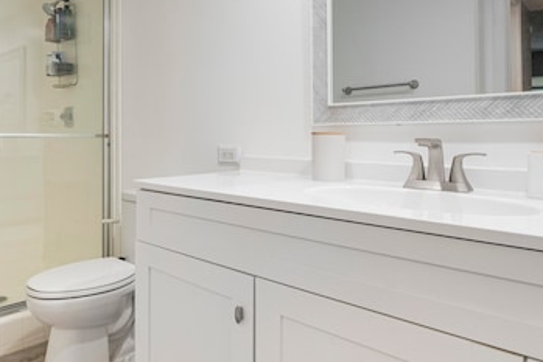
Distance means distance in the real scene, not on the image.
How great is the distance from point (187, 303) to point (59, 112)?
1.70 m

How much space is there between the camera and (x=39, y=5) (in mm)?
2218

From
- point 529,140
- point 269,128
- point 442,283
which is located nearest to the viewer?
point 442,283

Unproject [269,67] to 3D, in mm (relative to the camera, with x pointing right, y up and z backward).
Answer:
(-15, 472, -1719)

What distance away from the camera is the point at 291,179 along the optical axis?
63.4 inches

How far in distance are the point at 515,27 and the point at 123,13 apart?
6.35 feet

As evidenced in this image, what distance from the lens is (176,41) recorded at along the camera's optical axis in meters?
2.04

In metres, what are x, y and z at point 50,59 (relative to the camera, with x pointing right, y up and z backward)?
(-1.35, 0.74, -2.34)

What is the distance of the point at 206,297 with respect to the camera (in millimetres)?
1232

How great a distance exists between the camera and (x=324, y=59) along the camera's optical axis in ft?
5.18

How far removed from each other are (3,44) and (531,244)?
248 centimetres

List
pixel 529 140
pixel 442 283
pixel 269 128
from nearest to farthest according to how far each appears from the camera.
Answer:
pixel 442 283 < pixel 529 140 < pixel 269 128

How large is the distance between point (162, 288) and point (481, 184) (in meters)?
1.00

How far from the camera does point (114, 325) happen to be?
1955mm

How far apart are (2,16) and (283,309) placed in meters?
2.19

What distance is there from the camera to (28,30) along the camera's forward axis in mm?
2210

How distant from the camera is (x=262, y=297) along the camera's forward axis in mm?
1116

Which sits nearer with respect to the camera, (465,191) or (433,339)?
(433,339)

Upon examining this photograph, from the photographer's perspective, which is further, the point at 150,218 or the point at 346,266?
the point at 150,218

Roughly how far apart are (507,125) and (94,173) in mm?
2153

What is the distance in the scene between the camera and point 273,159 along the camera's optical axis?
1738mm

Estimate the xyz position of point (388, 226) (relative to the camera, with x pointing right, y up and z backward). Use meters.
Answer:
(0.22, -0.08, -0.91)

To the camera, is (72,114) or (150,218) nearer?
(150,218)
